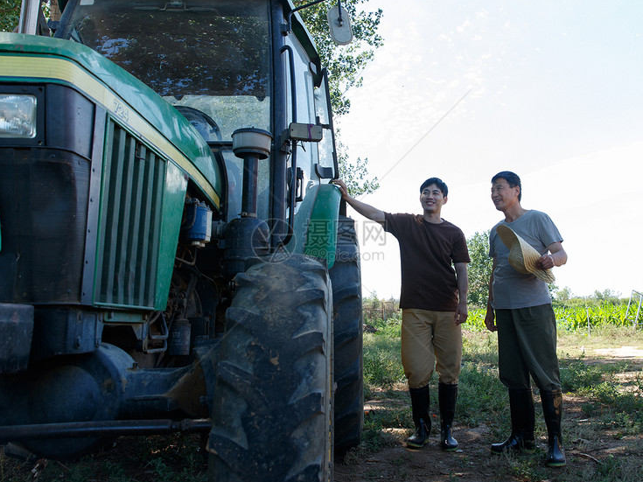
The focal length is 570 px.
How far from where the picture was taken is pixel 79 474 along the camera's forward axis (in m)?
2.80

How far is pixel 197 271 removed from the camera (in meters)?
2.90

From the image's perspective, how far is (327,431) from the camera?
1.80 meters

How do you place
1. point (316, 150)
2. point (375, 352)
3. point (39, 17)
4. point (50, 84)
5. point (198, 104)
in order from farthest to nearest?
point (375, 352)
point (316, 150)
point (198, 104)
point (39, 17)
point (50, 84)

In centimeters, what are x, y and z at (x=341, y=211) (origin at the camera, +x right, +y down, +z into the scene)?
(17, -24, 469)

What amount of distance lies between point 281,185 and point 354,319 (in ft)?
3.25

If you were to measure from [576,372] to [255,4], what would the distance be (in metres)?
5.74

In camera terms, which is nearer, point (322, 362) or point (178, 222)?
point (322, 362)

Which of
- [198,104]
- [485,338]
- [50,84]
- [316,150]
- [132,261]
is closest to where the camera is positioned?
[50,84]

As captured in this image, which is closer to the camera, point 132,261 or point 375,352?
point 132,261

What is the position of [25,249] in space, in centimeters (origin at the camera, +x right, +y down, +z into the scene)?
(-95, 3, 182)

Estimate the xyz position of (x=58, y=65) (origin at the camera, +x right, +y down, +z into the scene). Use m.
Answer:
(-0.84, -0.56, 1.81)

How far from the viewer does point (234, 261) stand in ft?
8.81

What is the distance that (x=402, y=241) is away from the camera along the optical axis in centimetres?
447

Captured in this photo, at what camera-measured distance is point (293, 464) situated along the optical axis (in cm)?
166

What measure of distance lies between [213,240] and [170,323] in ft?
1.55

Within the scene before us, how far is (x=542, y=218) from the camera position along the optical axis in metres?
3.92

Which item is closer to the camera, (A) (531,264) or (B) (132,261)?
(B) (132,261)

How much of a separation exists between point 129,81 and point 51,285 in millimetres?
892

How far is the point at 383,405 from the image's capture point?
5.52 meters

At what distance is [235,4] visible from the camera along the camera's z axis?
11.1 feet

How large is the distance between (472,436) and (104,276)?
3386 mm

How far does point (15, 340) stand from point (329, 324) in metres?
1.07
